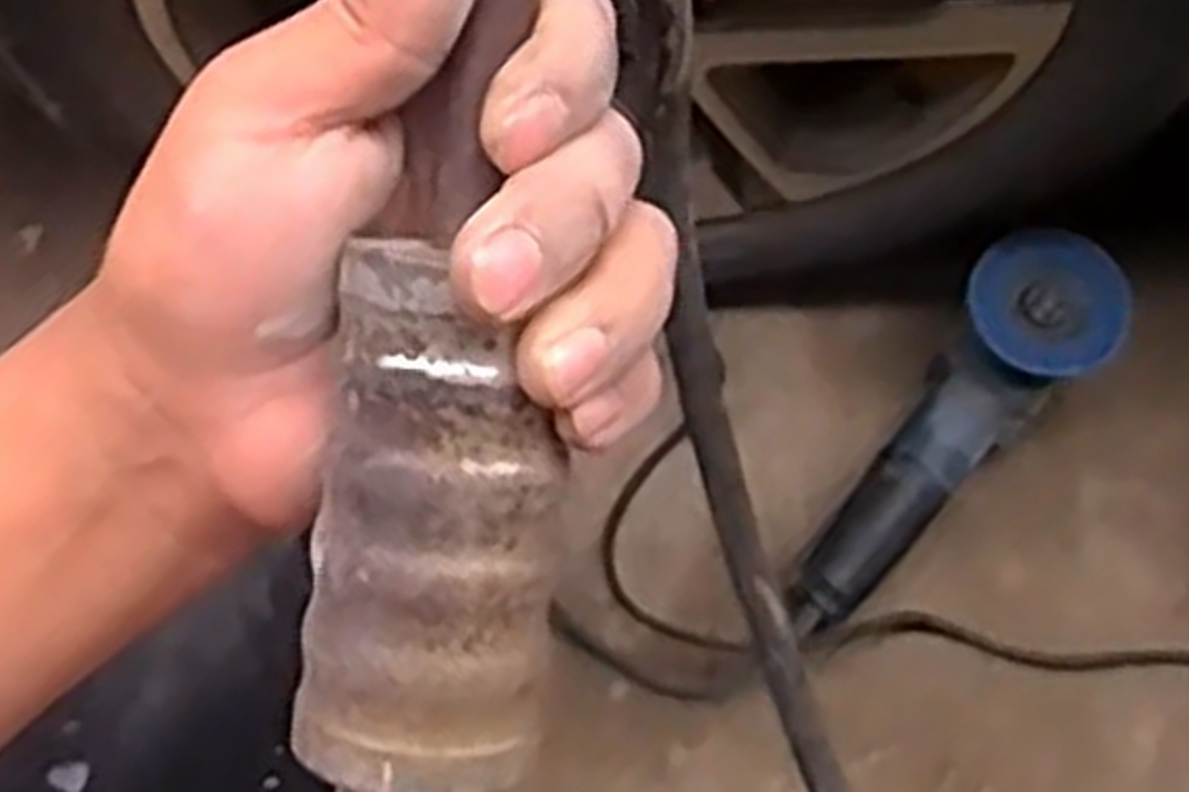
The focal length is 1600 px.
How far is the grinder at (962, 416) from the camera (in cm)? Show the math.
Edge pixels: (786, 602), (1122, 272)
Actual span ≈ 30.6 cm
Span in pixels = √((1122 − 786)² + (602 − 272)²) = 471 px
Depth = focal length × actual span / span in pixels = 1600 × 30.6 / 471 = 103.9 cm
